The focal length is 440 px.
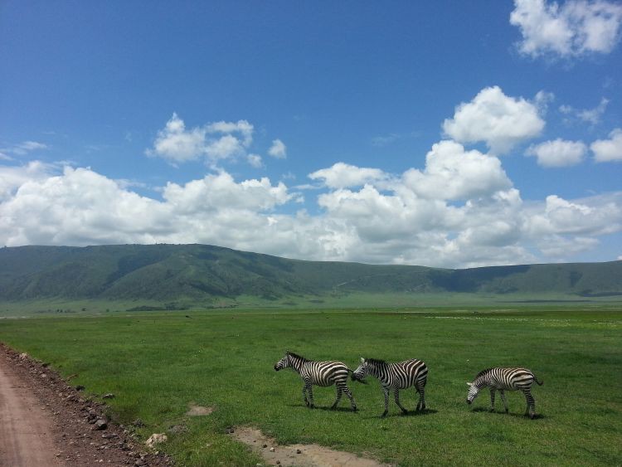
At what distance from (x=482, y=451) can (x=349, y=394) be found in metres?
7.41

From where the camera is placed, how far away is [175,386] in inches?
1057

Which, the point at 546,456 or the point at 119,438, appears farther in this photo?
the point at 119,438

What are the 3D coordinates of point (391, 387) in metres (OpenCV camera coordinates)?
(3.94, 7.51, 21.39)

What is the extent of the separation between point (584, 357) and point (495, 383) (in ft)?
74.4

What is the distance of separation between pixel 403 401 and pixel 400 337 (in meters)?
36.1

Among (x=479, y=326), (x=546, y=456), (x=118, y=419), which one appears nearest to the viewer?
(x=546, y=456)

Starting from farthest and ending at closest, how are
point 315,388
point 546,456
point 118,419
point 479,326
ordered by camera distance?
1. point 479,326
2. point 315,388
3. point 118,419
4. point 546,456

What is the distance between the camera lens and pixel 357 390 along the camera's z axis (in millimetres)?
26625

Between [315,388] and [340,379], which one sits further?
[315,388]

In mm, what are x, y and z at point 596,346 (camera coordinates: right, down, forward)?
(30060, 11867, 46219)

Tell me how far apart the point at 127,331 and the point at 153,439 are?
2358 inches

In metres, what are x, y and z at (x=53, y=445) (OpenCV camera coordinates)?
(-10.03, 8.24, 17.11)

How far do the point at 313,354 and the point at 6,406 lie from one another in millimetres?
24074

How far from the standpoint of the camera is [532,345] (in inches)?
1889

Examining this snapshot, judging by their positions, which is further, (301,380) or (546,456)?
(301,380)

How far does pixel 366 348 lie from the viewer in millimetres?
44969

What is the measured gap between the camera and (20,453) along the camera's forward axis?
15992mm

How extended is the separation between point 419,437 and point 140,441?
11.4m

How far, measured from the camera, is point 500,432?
18.0 m

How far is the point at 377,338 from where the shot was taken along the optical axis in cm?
5791

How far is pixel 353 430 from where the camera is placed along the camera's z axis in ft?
59.4

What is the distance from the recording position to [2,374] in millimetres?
33344
